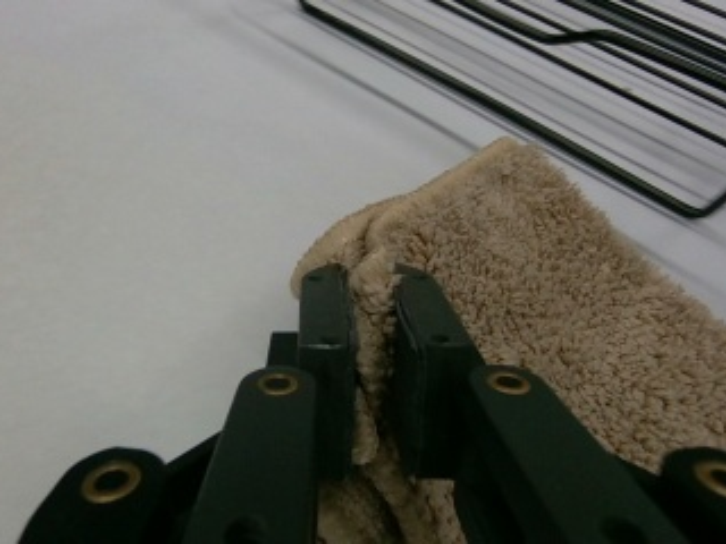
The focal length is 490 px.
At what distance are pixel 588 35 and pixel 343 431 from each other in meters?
0.249

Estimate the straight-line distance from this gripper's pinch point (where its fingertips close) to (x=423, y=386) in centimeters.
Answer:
3.8

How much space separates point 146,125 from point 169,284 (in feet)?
0.249

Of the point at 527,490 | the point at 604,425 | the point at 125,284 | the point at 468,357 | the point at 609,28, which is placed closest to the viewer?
the point at 527,490

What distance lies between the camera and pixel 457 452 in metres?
0.078

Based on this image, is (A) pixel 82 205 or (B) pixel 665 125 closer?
(A) pixel 82 205

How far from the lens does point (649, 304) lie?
0.542ft

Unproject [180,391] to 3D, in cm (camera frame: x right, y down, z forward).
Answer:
(-5.4, 3.5, 14.0)

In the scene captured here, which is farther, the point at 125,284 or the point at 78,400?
the point at 125,284

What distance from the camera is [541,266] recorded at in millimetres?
151

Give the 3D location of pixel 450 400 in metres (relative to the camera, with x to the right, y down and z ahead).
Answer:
(0.013, 0.020, 0.078)

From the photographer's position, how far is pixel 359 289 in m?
0.096

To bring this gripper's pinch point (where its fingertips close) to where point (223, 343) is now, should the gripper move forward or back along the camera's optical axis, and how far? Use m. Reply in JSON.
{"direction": "forward", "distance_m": 0.036}

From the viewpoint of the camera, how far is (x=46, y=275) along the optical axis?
6.01 inches

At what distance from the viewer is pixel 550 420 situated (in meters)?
0.065

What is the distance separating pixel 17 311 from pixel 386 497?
0.425ft

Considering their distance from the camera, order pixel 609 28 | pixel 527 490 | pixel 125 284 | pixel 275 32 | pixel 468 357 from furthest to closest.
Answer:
1. pixel 609 28
2. pixel 275 32
3. pixel 125 284
4. pixel 468 357
5. pixel 527 490

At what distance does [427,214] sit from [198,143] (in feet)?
0.350

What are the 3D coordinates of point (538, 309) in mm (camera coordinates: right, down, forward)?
(50, 11, 146)

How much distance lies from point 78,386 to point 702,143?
0.255m

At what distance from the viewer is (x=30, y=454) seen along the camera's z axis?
12.5cm

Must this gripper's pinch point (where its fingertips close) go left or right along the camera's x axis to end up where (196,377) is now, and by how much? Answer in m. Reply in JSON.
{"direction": "left", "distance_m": 0.048}

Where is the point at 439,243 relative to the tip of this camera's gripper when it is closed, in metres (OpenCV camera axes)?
(0.021, -0.016, 0.017)

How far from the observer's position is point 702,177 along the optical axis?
0.683 ft

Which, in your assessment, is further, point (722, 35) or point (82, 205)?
point (722, 35)

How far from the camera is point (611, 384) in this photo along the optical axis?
14.0 cm

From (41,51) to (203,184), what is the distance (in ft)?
0.365
